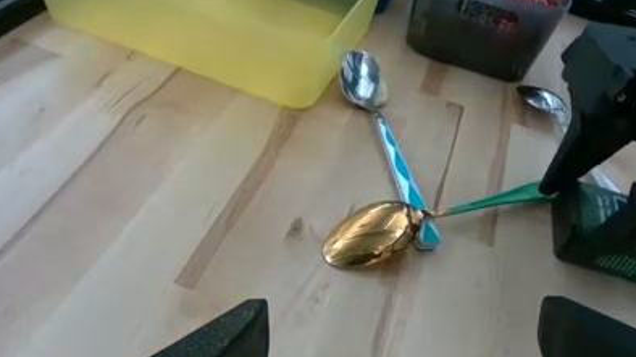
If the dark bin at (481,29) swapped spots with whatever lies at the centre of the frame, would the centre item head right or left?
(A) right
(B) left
A
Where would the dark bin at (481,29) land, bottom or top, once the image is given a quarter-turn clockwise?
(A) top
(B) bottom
B
